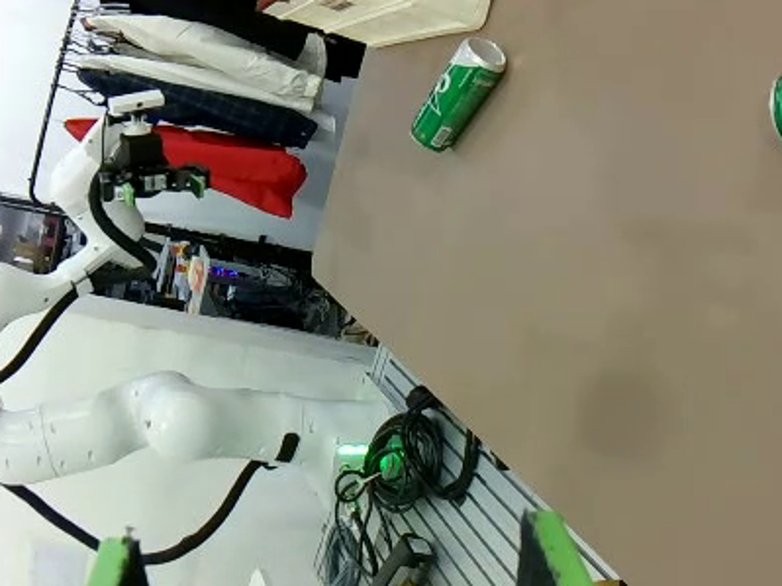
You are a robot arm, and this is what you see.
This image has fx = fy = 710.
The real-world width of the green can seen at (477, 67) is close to 52 mm.
